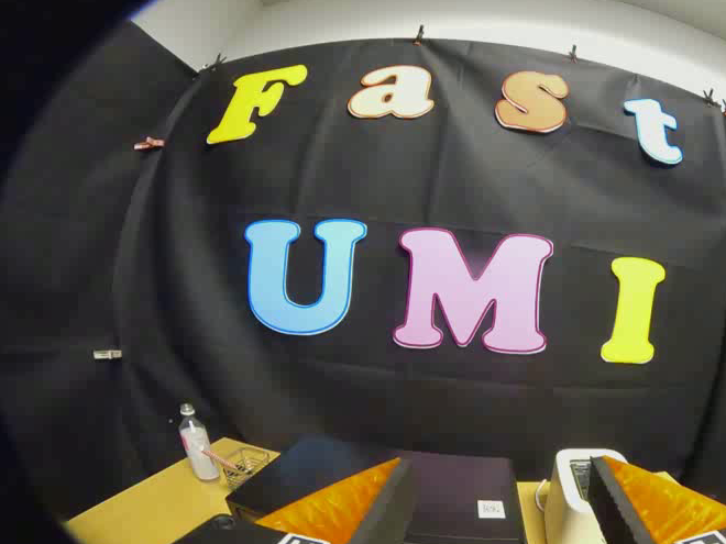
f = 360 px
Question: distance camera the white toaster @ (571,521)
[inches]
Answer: Approximately 11.3 inches

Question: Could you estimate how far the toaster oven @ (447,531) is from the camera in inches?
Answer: Approximately 10.1 inches

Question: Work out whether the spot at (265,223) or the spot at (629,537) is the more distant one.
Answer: The spot at (265,223)

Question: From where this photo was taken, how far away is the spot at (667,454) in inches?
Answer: Approximately 23.1 inches

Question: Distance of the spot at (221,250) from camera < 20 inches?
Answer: No

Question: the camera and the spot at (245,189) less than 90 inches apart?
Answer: Yes

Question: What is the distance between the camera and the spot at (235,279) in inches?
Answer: Approximately 36.4 inches

